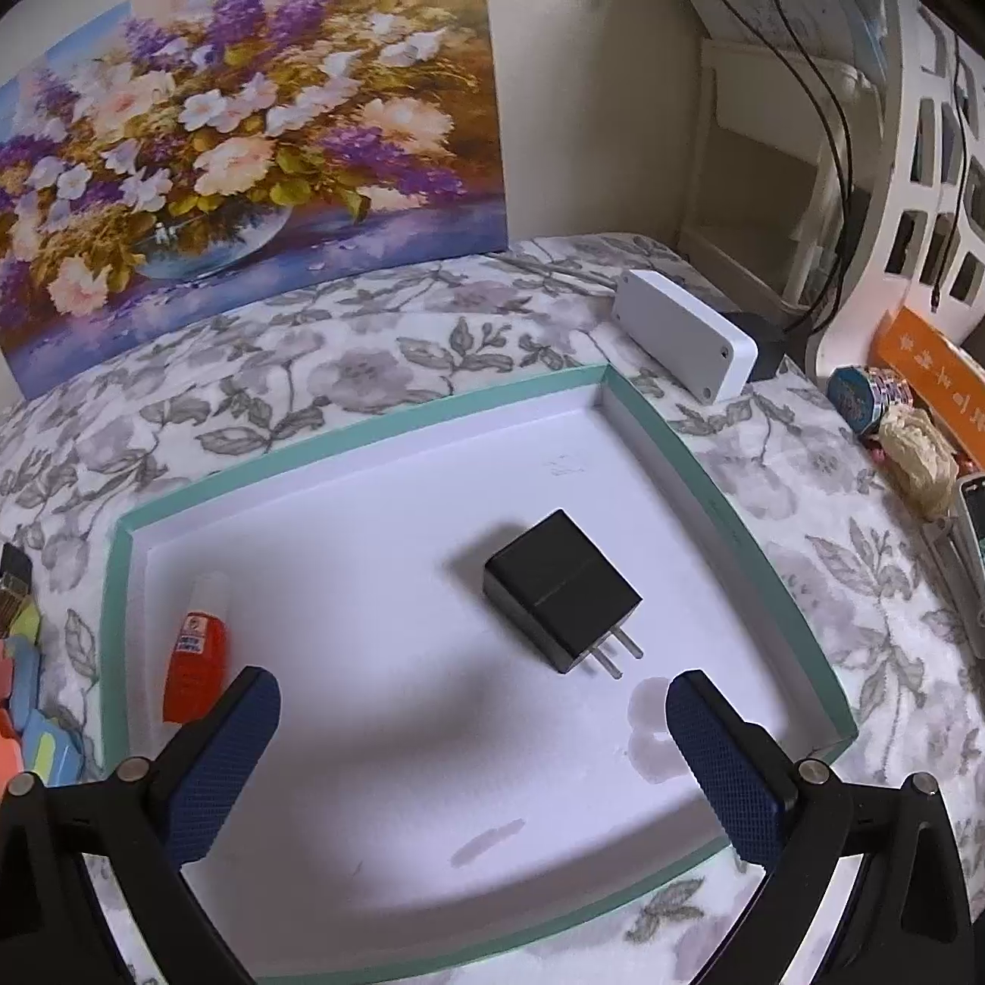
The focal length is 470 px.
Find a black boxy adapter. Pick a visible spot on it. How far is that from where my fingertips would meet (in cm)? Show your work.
Where the fingertips would meet: pixel (472, 662), depth ≈ 12.9 cm
Black boxy adapter: pixel (551, 580), depth ≈ 17.4 cm
Ahead = object depth - fingertip depth = 17.4 - 12.9 = 4.5 cm
Right of the fingertips ≈ 3.0 cm
Down from the fingertips ≈ -1.9 cm
Distance = sqrt(ahead^2 + right^2 + down^2) = sqrt(4.5^2 + 3.0^2 + (-1.9)^2) = 5.7 cm
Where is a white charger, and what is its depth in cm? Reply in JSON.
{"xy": [702, 350], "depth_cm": 25.1}
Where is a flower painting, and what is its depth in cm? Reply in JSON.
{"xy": [252, 189], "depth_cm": 29.9}
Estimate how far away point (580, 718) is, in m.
0.170
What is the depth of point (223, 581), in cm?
20.4
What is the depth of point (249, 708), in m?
0.088
